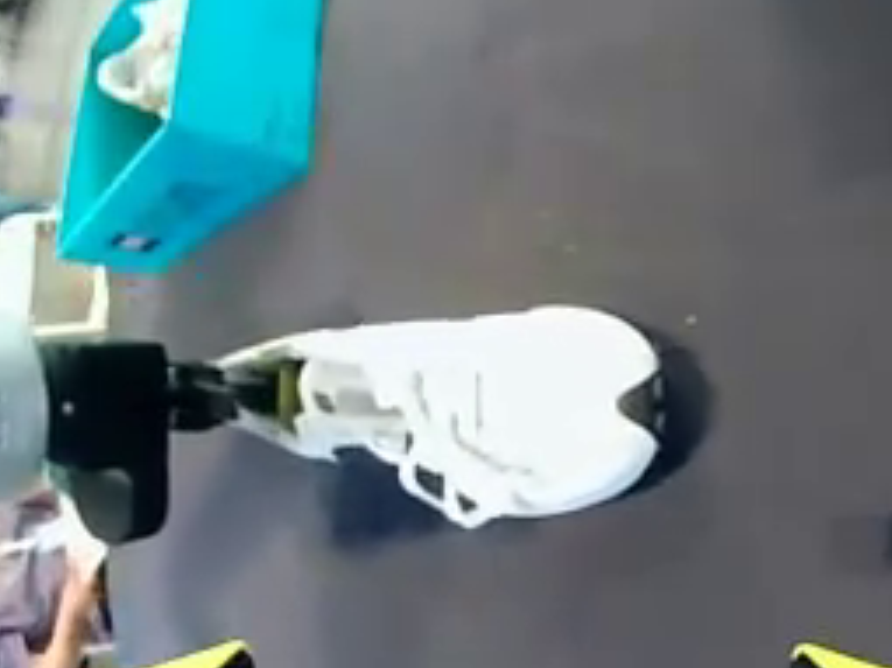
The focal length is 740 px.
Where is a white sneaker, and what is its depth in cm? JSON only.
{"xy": [512, 414], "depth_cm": 34.1}
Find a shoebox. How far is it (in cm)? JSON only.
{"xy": [152, 187], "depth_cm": 58.8}
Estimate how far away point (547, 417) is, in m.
0.334
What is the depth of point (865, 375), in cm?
29.6
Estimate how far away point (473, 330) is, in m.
0.362
